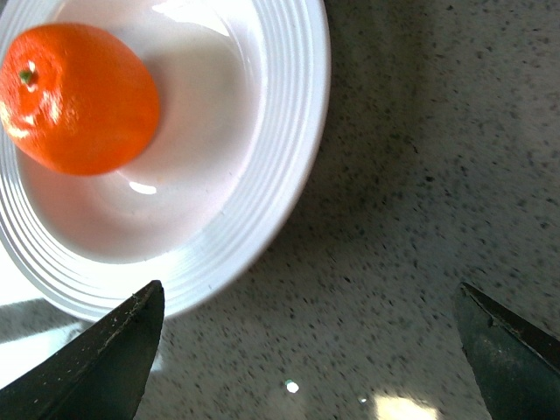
If someone accidentally deleted half the image and the orange at (80, 98) vanished, which half went, left or right? Left
Gripper shoves the orange at (80, 98) sideways, camera view: which way does it go, right or left? Left
